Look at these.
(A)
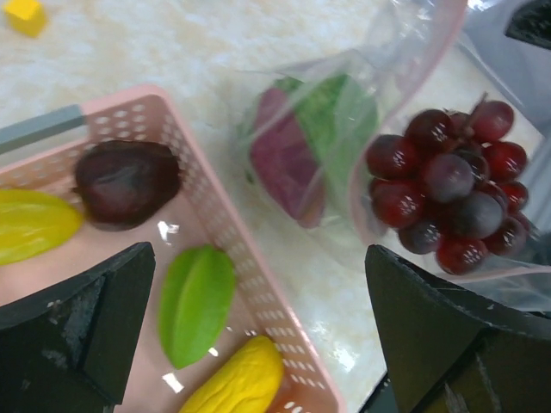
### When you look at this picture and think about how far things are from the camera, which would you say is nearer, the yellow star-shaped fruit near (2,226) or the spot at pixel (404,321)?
spot at pixel (404,321)

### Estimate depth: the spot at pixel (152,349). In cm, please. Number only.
30.7

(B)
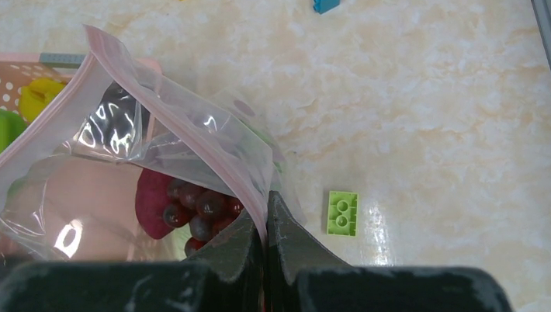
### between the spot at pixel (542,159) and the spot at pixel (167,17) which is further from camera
spot at pixel (167,17)

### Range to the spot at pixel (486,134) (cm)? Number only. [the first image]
17.9

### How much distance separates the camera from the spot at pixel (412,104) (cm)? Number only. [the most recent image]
40.1

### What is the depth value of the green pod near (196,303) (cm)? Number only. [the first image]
28.1

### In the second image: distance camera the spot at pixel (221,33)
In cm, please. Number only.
44.2

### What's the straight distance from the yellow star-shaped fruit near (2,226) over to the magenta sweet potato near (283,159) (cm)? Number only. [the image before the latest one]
20.5

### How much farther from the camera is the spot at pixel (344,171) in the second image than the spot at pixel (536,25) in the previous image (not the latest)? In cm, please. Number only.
22.1

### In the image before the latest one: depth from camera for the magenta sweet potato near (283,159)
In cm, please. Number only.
26.8

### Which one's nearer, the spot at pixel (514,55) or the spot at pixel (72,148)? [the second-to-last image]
spot at pixel (72,148)

